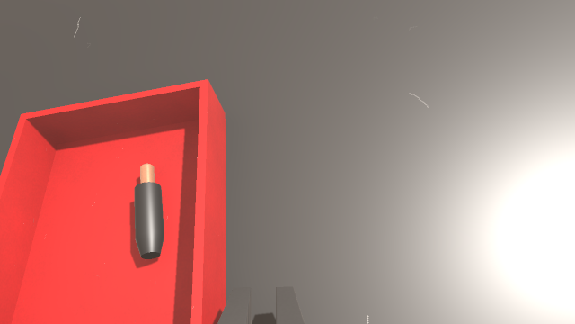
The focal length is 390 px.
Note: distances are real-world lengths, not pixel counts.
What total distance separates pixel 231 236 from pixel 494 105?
118 millimetres

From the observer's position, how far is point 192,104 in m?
0.170

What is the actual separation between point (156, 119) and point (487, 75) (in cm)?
14.5

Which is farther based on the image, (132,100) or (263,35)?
(263,35)

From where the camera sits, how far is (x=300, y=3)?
0.212 metres

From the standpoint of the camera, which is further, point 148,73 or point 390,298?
point 148,73

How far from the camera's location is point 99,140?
183 millimetres

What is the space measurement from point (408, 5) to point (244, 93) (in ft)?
0.306

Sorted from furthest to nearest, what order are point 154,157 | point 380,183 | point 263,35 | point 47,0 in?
point 47,0 > point 263,35 > point 154,157 > point 380,183

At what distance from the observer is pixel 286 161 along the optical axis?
0.536 feet

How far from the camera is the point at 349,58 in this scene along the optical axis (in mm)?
186

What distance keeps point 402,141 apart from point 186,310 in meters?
0.104

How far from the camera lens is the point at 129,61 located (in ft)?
0.693

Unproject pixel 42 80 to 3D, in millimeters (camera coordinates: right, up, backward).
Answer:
(-134, 45, -216)

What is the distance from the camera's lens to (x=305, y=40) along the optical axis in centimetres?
19.7

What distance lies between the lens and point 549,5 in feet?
0.596

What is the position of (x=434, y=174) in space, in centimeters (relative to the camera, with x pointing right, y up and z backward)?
(5.6, -0.5, -15.0)
